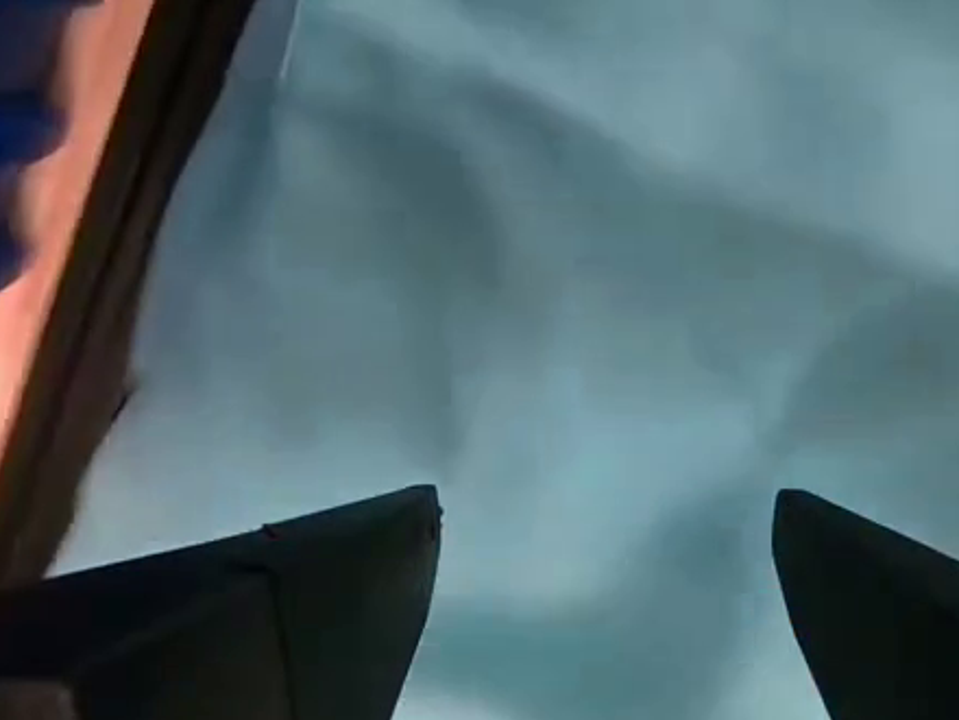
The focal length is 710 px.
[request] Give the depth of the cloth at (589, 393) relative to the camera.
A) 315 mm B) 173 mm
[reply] B) 173 mm
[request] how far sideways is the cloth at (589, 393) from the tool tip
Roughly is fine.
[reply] 1 mm to the left
